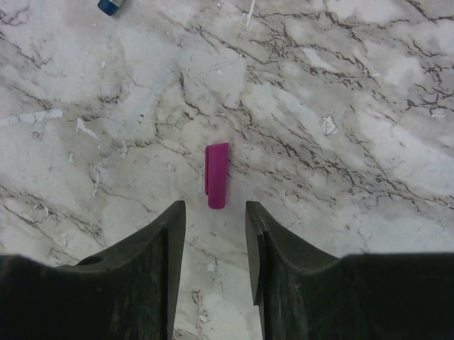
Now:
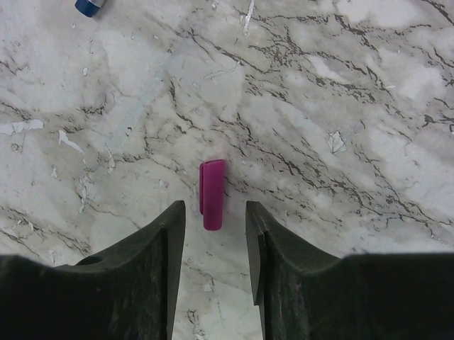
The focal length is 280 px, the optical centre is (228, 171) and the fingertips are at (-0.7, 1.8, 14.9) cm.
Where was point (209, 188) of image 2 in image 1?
[213, 170]
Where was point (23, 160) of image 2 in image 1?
[43, 147]
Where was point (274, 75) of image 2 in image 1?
[273, 65]
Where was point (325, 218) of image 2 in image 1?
[321, 197]
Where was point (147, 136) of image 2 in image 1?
[157, 122]
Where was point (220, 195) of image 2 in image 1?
[223, 177]
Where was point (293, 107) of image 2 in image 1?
[289, 94]
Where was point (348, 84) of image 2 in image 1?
[338, 73]
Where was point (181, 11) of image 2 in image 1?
[191, 10]
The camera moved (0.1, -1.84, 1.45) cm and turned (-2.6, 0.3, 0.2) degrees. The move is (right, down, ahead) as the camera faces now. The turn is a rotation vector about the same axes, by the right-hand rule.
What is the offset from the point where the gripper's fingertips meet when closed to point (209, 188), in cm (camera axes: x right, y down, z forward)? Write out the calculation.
Match in image 1: (213, 170)
Lens distortion: small
With the camera's turn undone = (213, 170) rotated by (2.6, -0.3, -0.2) degrees = (211, 157)
Shift in y = 157 − 188 = -31 px
Pixels from centre = 157 − 171 = -14 px
Depth = (focal length × move down − pixels from centre × move ahead) ÷ shift = (280 × (-1.84) − (-14) × 1.45) ÷ (-31) = (-515.2 − (-20.3)) ÷ (-31) = -494.9 ÷ (-31) = 16.0 cm
Right of the camera = (x − centre x) × depth ÷ focal length = (209 − 228) × 16.0 ÷ 280 = -1.1 cm
Down from the camera = (y − centre y) × depth ÷ focal length = (188 − 171) × 16.0 ÷ 280 = 1.0 cm
From the fingertips = (right, down, depth) − fingertips = (-1.1, 1.0, 16.0) − (-0.7, 1.8, 14.9) = (-0.4, -0.8, 1.1) cm
Would closing now pinch that exact spot? maybe
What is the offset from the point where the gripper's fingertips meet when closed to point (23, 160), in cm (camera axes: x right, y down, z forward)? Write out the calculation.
Match in image 1: (43, 147)
Lens distortion: small
With the camera's turn undone = (43, 147) rotated by (2.6, -0.3, -0.2) degrees = (40, 135)
Shift in y = 135 − 160 = -25 px
Pixels from centre = 135 − 171 = -36 px
Depth = (focal length × move down − pixels from centre × move ahead) ÷ shift = (280 × (-1.84) − (-36) × 1.45) ÷ (-25) = (-515.2 − (-52.2)) ÷ (-25) = -463 ÷ (-25) = 18.5 cm
Right of the camera ≈ -13.7 cm
Down from the camera ≈ -0.7 cm
From the fingertips = (right, down, depth) − fingertips = (-13.7, -0.7, 18.5) − (-0.7, 1.8, 14.9) = (-13.0, -2.5, 3.6) cm
Would closing now pinch that exact spot? no
